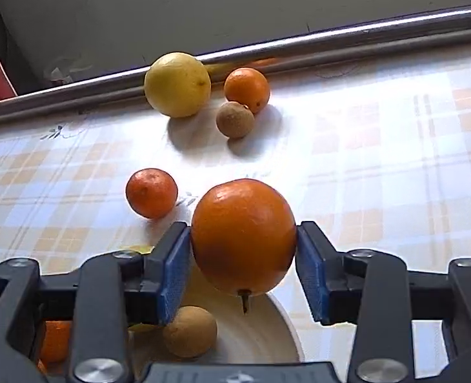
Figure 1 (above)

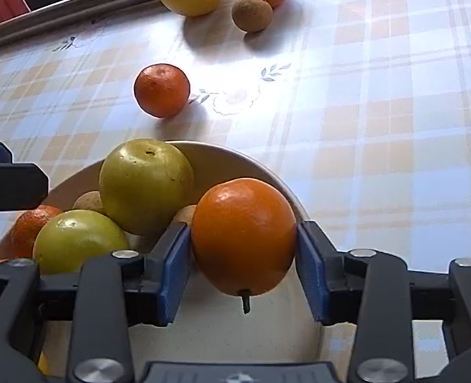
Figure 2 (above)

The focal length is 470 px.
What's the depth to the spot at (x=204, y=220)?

134 millimeters

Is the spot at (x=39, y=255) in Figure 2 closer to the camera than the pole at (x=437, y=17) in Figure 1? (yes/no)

Yes

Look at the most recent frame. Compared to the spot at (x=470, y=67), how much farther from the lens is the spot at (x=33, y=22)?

258 millimeters

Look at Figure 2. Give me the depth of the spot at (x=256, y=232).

129 millimeters

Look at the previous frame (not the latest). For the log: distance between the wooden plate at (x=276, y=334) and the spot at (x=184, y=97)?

232 millimeters

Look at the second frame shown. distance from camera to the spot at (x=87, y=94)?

369 millimeters

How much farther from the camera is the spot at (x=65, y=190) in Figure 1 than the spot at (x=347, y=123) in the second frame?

155 millimeters

